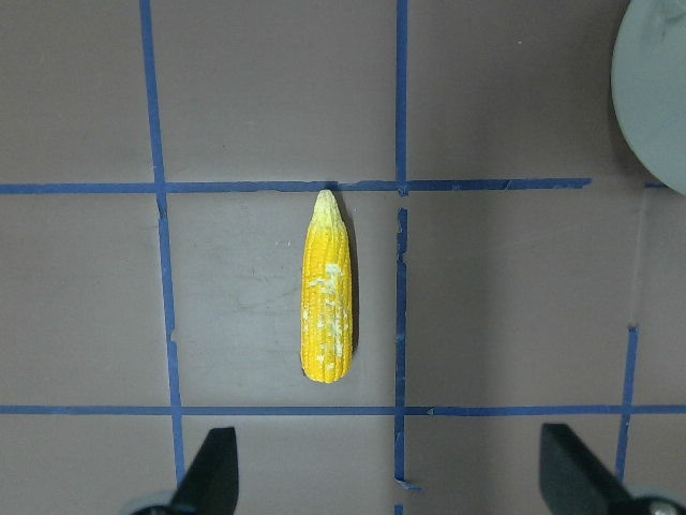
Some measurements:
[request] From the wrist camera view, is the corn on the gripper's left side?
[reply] yes
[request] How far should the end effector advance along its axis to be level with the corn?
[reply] 30.3 cm
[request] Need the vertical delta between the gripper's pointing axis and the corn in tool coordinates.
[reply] up: 0.7 cm
